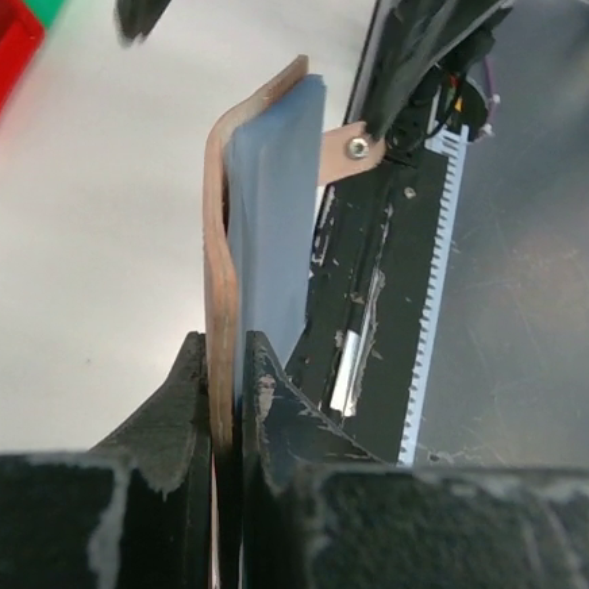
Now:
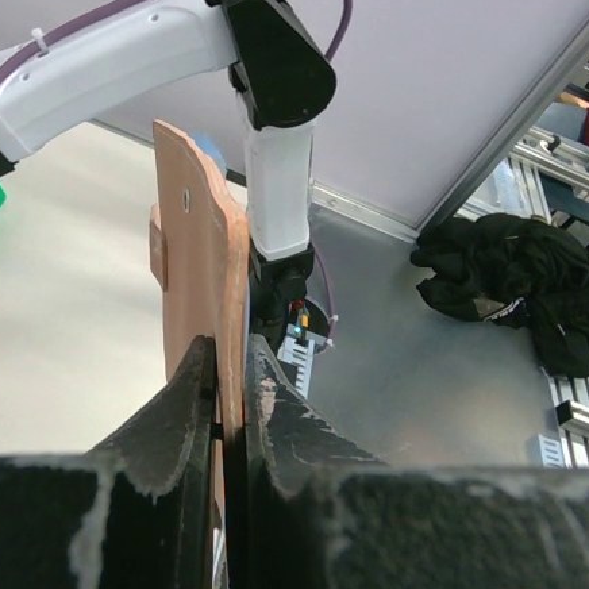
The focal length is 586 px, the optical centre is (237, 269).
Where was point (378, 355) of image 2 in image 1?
[545, 147]
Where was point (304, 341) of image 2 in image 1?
[457, 127]
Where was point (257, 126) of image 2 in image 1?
out of view
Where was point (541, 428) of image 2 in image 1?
out of view
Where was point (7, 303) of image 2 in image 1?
[110, 77]
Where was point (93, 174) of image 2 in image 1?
out of view
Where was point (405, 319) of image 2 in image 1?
[581, 103]
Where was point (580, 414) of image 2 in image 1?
out of view
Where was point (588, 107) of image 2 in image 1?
out of view
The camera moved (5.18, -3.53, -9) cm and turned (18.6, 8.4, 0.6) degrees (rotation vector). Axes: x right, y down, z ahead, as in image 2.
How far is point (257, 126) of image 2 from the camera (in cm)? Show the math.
Match in image 1: out of view, so can't triangulate
Depth by eye ≈ 46.0 cm
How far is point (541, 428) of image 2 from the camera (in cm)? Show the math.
Match in image 1: out of view, so can't triangulate
Depth by eye ≈ 79.7 cm
